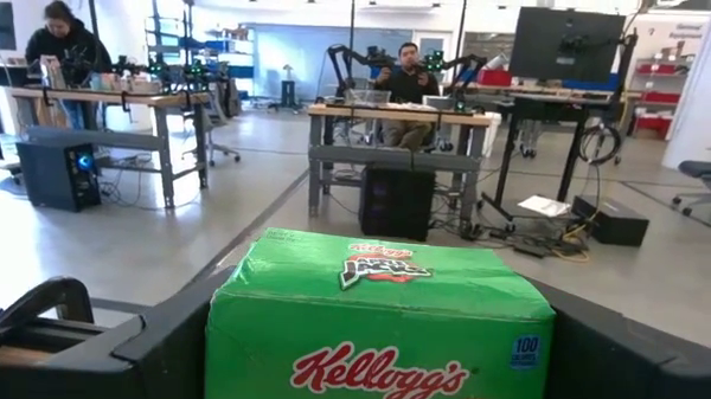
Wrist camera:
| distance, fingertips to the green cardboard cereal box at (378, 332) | 3 cm. |
